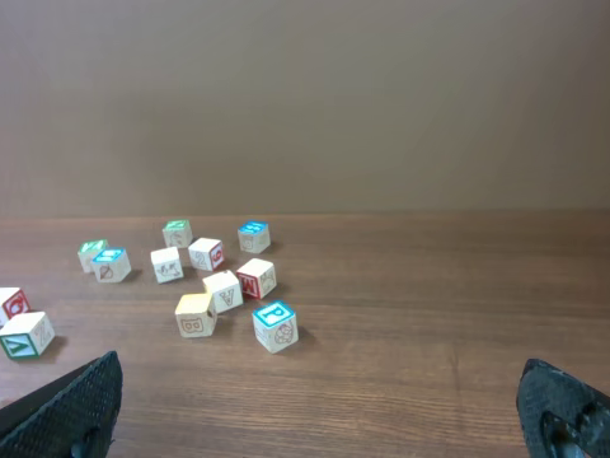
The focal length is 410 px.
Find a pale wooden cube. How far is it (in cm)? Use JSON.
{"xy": [26, 336], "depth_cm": 37.6}
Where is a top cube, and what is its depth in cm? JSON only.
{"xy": [254, 233], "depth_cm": 52.8}
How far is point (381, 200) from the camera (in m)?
0.624
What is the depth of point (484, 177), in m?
0.589
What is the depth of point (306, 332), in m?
0.393
